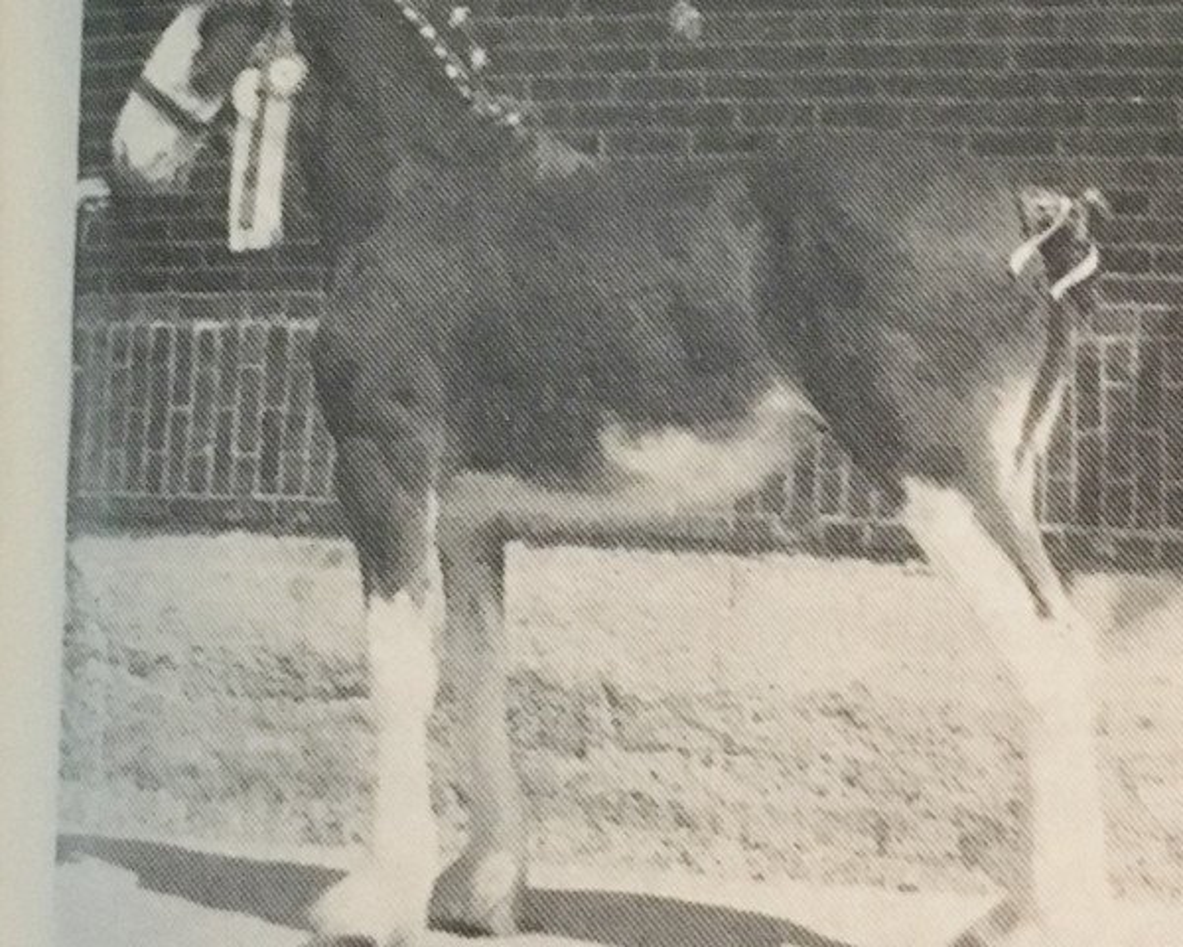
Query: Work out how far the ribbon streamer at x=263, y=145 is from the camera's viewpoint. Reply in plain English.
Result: The depth of the ribbon streamer at x=263, y=145 is 14.8 feet.
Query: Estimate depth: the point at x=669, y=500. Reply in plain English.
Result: The distance from the camera to the point at x=669, y=500 is 14.1 feet.
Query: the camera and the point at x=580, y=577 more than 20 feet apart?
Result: No
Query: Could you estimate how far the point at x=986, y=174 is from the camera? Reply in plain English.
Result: The distance between the lens and the point at x=986, y=174 is 13.9 feet.
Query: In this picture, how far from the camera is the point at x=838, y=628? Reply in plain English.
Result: Measured from the camera, the point at x=838, y=628 is 13.8 feet away.
